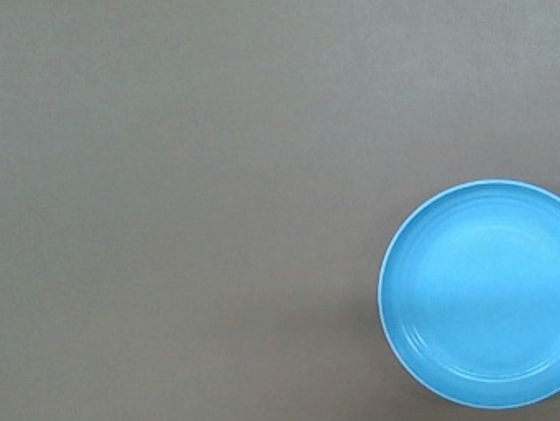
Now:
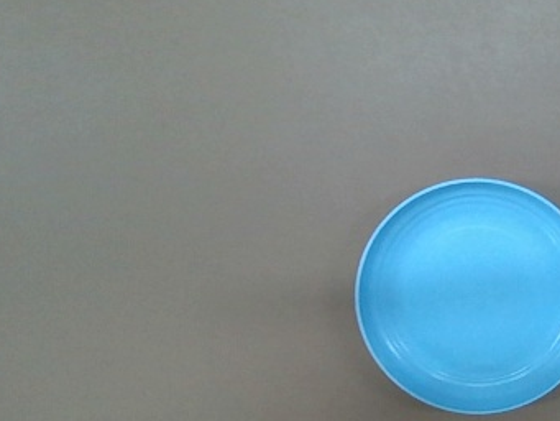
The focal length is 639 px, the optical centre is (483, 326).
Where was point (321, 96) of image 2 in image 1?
[349, 98]
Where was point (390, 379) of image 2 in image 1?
[407, 374]
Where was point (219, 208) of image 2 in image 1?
[246, 204]
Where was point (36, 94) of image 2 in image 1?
[73, 91]
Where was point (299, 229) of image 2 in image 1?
[324, 226]
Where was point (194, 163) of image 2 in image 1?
[223, 161]
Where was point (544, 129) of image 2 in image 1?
out of view
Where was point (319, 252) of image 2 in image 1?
[342, 249]
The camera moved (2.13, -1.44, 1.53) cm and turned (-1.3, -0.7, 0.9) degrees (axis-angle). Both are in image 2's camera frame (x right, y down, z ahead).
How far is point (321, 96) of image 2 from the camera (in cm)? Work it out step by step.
Same point in image 1: (349, 98)
Lens distortion: small
Without the rotation = (349, 98) rotated by (1.3, 0.7, -0.9) degrees = (352, 84)
Parallax in x = 352 - 321 = 31 px
Pixels from centre = 352 - 483 = -131 px
Depth = (focal length · move right - pixels from centre · move ahead) / parallax = (639 · 2.13 - (-131) · 1.53) / 31 = (1361.07 - (-200.43)) / 31 = 1561.5 / 31 = 50.4 cm
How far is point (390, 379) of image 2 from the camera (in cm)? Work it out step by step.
Same point in image 1: (407, 374)
Lens distortion: small
Without the rotation = (407, 374) rotated by (1.3, 0.7, -0.9) degrees = (416, 361)
Parallax in x = 416 - 390 = 26 px
Pixels from centre = 416 - 483 = -67 px
Depth = (focal length · move right - pixels from centre · move ahead) / parallax = (639 · 2.13 - (-67) · 1.53) / 26 = (1361.07 - (-102.51)) / 26 = 1463.58 / 26 = 56.3 cm
